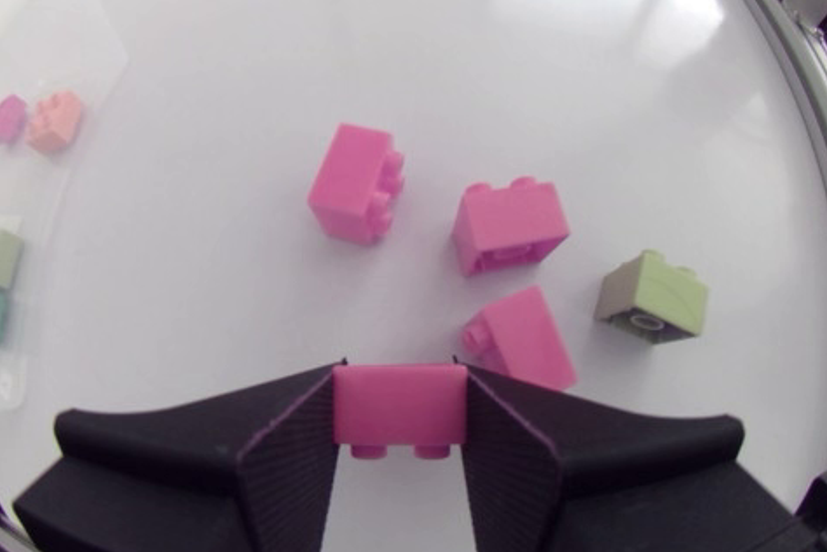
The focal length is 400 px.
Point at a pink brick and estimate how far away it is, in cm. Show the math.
Pixel: (358, 182)
Opposite edges: (318, 171), (395, 196)
Apparent size = √((395 − 318)² + (196 − 171)²) = 81 px
Real size ≈ 2.6 cm
Distance from the camera = focal length × real size / apparent size = 400 × 2.6 / 81 = 12.8 cm
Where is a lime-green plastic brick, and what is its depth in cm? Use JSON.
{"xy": [653, 290], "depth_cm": 10.8}
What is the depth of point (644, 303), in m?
0.108
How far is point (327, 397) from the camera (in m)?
0.081
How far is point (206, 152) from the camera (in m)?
0.163
